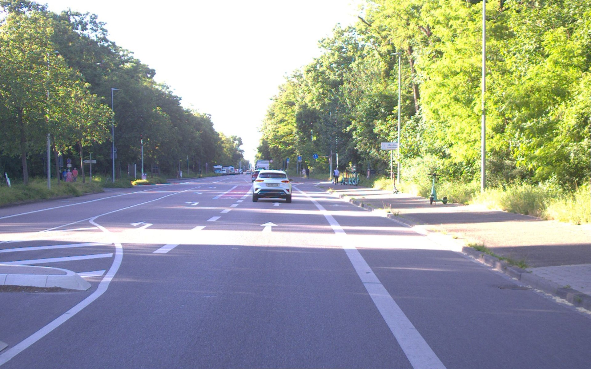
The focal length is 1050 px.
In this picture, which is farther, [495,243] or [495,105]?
[495,105]

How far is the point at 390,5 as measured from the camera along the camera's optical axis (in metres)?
71.1

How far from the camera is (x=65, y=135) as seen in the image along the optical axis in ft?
218

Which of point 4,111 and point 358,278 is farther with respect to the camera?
point 4,111

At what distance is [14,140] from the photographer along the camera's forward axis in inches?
2125

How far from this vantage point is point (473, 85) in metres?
42.6

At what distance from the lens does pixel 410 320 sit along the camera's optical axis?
427 inches

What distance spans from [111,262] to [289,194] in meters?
31.3

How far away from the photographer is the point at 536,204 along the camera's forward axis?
29.8 m

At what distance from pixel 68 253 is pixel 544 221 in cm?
1324

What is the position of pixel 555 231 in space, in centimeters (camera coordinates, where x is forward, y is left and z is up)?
(2276, -566, -109)

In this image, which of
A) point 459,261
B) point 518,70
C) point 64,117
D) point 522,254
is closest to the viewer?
point 522,254

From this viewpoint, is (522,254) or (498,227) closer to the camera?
(522,254)

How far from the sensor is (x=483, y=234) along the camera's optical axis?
23.0 metres

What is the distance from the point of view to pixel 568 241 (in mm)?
19928

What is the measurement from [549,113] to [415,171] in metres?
33.8

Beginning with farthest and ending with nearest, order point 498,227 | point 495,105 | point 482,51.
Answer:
point 482,51
point 495,105
point 498,227

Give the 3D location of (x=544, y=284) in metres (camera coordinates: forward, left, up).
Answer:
(14.13, -3.35, -1.38)

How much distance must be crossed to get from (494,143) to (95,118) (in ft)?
112

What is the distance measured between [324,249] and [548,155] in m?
14.0

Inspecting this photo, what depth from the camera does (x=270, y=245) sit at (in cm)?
2088

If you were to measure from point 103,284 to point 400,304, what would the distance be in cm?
404

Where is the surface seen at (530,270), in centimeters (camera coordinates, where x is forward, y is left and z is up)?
(1548, -347, -131)
